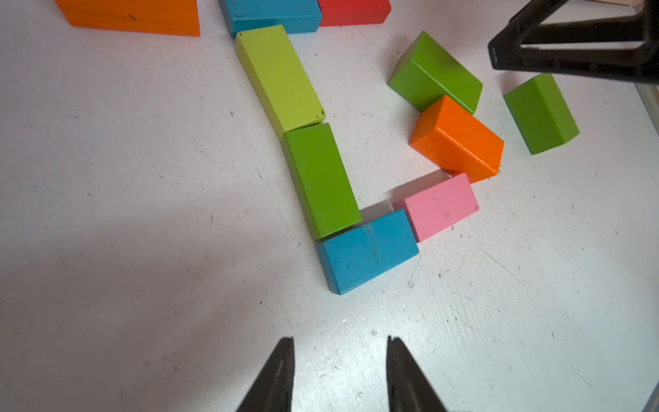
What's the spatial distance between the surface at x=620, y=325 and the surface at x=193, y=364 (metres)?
0.363 m
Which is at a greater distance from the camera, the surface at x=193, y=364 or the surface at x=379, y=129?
the surface at x=379, y=129
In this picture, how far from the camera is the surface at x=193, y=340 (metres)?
0.135 m
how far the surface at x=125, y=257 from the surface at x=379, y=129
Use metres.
0.164 m
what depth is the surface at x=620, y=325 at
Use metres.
0.250 m
